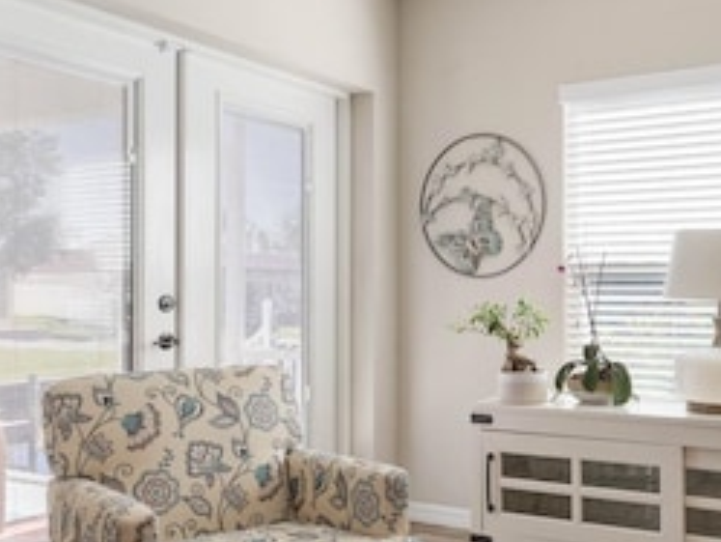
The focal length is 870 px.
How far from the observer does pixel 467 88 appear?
3949 mm

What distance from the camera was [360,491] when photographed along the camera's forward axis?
2.36m

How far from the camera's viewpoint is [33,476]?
2929 millimetres

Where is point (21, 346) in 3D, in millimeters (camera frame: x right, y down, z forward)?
(-1015, 233, 2879)

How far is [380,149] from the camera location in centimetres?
405

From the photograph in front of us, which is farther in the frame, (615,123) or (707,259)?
(615,123)

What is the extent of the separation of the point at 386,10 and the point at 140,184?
159 cm

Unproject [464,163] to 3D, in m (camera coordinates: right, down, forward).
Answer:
(0.49, -0.49, 3.94)

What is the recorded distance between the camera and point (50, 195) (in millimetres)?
2958

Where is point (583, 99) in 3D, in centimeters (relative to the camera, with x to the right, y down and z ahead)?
(95, -73, 359)

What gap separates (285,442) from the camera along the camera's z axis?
2642mm

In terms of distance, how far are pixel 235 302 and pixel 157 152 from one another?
663 millimetres

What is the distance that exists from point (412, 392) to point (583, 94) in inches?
62.4

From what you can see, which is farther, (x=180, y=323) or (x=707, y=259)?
(x=180, y=323)

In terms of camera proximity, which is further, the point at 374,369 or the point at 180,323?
the point at 374,369

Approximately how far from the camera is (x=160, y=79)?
3.24 meters

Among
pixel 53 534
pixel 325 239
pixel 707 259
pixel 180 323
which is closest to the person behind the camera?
pixel 53 534

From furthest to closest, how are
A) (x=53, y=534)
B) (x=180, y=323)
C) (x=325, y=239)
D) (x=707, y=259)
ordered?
(x=325, y=239)
(x=180, y=323)
(x=707, y=259)
(x=53, y=534)

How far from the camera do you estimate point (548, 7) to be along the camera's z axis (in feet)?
12.2

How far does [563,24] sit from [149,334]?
210 centimetres

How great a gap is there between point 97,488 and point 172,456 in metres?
0.29

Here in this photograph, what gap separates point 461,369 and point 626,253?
0.94 m

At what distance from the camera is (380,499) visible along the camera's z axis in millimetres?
2328
